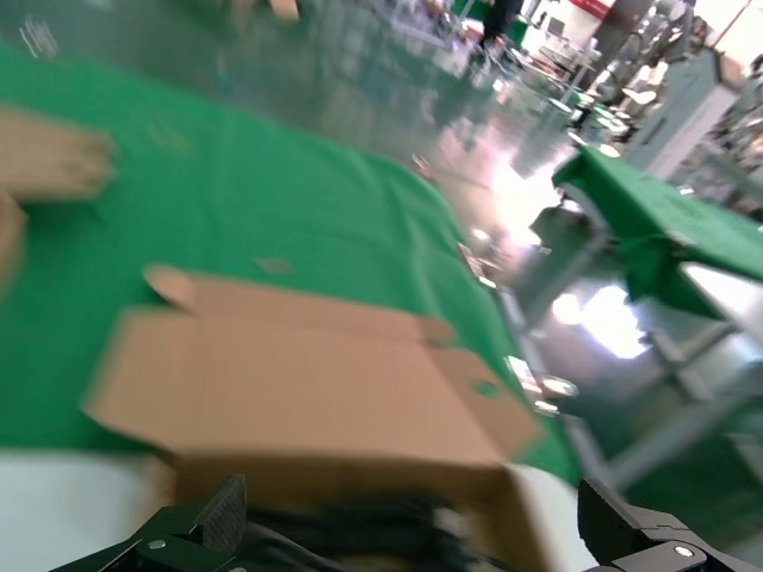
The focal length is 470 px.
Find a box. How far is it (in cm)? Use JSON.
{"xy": [324, 399], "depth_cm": 34.9}
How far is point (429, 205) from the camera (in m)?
0.767
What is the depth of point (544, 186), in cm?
381.9
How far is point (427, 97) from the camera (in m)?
4.381
